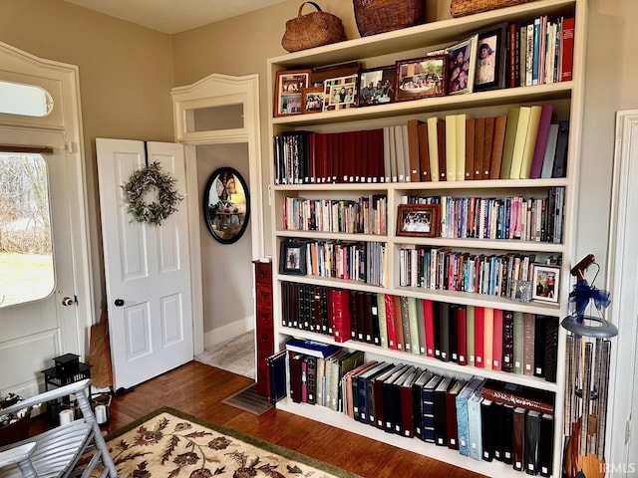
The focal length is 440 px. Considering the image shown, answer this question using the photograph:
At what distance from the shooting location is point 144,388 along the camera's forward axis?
11.8 feet

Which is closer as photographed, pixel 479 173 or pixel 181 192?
pixel 479 173

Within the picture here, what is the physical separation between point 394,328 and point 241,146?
2808mm

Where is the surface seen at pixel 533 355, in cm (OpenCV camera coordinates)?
(109, 59, 225)

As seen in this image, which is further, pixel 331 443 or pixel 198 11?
pixel 198 11

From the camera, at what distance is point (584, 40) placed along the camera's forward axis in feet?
6.55

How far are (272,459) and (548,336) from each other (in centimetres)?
170

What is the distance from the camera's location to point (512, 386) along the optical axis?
2.46 meters

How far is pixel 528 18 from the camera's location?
2.19 metres

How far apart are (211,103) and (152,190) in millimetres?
884

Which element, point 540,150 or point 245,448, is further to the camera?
point 245,448

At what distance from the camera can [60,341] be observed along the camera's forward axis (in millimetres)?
3244

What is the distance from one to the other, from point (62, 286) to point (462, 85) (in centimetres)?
300

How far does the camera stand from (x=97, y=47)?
3.39m

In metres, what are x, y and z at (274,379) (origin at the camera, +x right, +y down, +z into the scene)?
(-0.31, 0.99, 3.10)

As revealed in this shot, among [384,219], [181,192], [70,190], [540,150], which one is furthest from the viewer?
[181,192]

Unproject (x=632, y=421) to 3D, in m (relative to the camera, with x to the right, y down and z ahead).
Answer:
(1.62, 0.95, 2.29)

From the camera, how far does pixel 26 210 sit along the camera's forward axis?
3012mm

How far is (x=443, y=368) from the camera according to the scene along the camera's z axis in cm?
272

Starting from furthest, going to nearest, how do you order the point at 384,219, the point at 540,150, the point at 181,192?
the point at 181,192 > the point at 384,219 > the point at 540,150

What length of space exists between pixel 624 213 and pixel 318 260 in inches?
67.8

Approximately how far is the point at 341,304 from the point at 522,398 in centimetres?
114

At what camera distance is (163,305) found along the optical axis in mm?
3844
